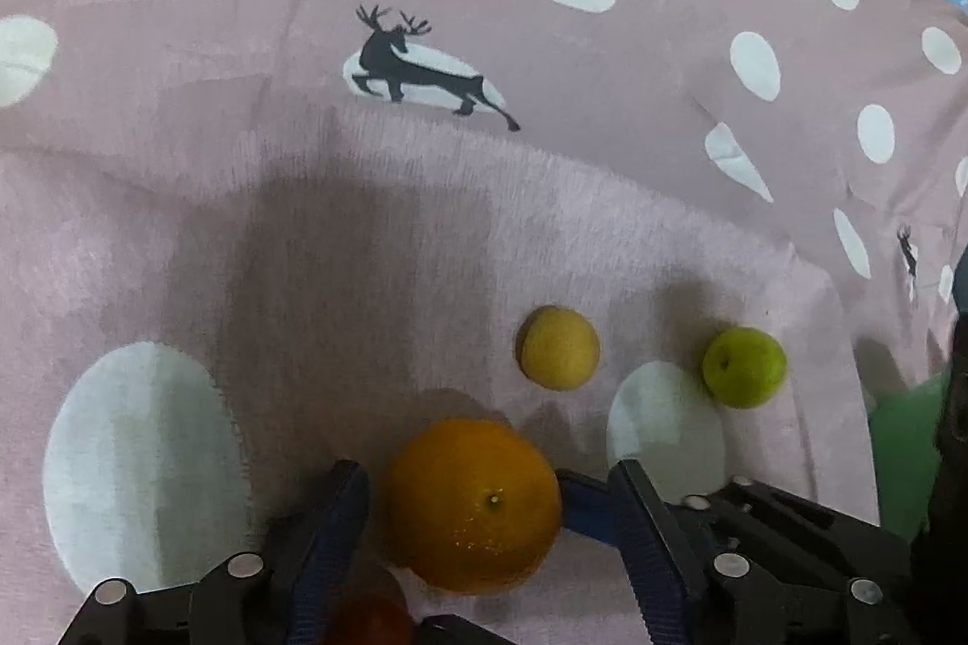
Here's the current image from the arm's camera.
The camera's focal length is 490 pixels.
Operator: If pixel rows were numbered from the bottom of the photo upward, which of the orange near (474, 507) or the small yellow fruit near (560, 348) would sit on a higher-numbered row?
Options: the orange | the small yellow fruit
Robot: the small yellow fruit
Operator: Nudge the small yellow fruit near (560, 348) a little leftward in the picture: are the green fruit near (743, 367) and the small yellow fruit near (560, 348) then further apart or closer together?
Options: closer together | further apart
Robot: further apart
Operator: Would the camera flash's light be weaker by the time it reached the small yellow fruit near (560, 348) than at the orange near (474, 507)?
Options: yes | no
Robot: yes
